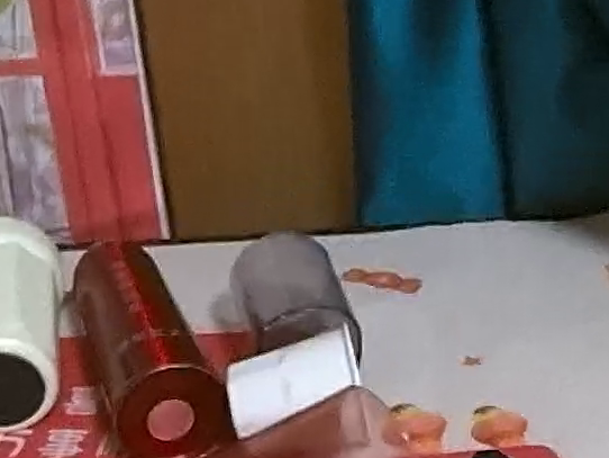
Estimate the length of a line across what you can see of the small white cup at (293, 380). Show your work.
Physical size ≈ 7.0 cm
Edge pixels: (230, 404), (357, 358)
Size in the image = sqrt((357 - 230)^2 + (404 - 358)^2) = 135 px
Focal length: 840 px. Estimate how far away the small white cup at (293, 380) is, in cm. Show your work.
Depth = focal length * physical size / size in the image = 840 * 7.0 / 135 = 43.6 cm
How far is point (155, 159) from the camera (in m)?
0.923
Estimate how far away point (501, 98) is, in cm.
61.6
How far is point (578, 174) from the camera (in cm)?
63.2
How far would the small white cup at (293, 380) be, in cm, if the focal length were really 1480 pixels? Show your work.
Depth = focal length * physical size / size in the image = 1480 * 7.0 / 135 = 76.7 cm
